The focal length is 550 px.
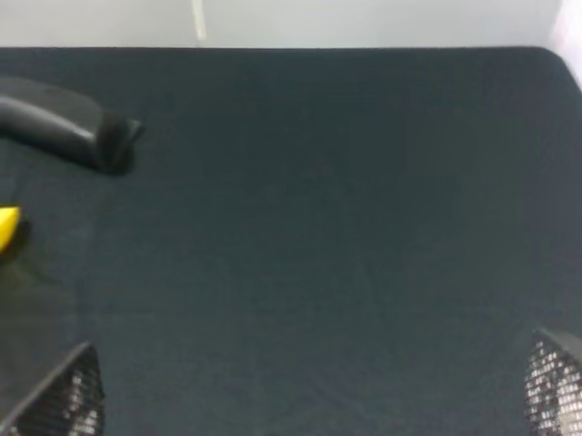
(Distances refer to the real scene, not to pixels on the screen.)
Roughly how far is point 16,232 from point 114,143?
0.355ft

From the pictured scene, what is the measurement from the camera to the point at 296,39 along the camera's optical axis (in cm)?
64.6

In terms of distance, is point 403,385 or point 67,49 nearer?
point 403,385

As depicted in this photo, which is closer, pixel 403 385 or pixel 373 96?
pixel 403 385

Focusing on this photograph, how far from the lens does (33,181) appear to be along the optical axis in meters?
0.48

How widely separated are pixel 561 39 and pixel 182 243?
509mm

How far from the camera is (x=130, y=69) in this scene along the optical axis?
0.59 meters

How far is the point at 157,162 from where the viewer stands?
502mm

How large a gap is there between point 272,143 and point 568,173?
27.3 centimetres

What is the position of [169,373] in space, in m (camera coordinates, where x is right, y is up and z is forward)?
(-0.082, -0.103, 0.370)

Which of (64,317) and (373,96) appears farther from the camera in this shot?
(373,96)

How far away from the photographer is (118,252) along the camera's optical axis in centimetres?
43.4

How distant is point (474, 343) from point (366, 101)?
28.1 cm

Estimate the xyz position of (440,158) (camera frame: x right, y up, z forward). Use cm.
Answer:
(13.7, 5.6, 51.8)

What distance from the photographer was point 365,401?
361 millimetres

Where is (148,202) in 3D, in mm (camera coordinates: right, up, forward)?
(-122, 14, 470)

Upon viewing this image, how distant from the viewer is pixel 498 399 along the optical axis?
14.39 inches

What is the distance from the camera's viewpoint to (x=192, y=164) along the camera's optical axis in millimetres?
502

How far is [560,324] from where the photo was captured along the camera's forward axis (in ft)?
1.32

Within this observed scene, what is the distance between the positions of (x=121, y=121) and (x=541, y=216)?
37.6 cm

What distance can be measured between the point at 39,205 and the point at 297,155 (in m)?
0.23
